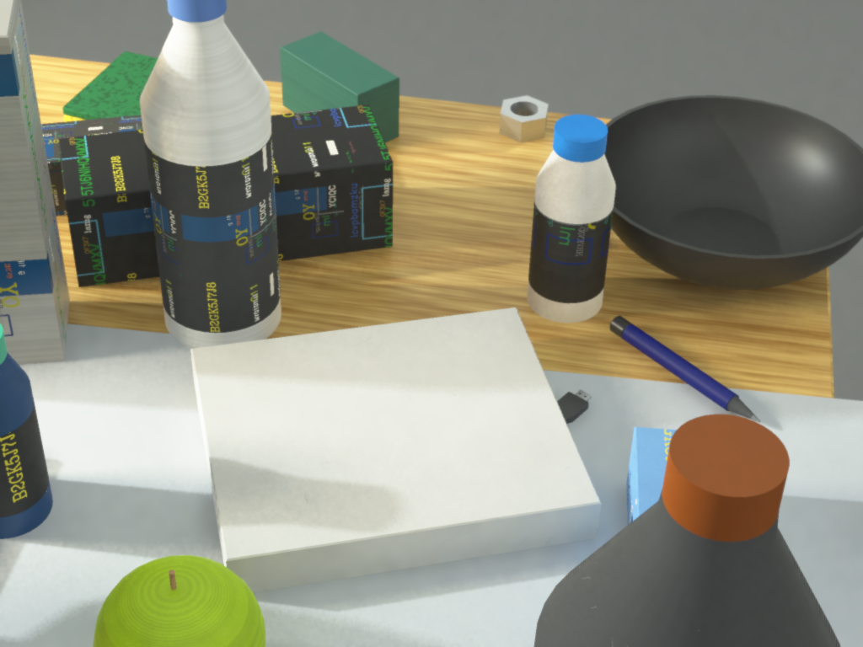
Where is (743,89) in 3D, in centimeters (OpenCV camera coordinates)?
(57.5, -43.0, 280.5)

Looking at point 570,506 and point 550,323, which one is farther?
point 550,323

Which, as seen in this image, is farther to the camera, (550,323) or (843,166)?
(843,166)

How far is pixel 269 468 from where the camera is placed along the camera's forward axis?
0.777 m

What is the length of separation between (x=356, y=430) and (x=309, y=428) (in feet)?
0.080

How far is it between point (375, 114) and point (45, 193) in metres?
0.276

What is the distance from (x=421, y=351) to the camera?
85.2cm

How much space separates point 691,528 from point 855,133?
2441 mm

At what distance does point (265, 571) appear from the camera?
2.427ft

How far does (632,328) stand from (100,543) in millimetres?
331

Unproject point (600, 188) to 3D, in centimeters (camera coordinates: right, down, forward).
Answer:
(9.6, -7.7, 86.5)

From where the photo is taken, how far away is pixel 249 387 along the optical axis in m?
0.825

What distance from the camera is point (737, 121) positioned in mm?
1021

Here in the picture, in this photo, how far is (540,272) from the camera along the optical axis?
904 mm

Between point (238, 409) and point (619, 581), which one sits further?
point (238, 409)

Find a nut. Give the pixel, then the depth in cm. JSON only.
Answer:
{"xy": [523, 119], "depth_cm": 106.6}

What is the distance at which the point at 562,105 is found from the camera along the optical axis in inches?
108.14

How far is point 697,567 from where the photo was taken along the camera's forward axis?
0.388 meters

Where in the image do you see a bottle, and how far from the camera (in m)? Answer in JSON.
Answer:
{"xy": [211, 183], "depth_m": 0.815}
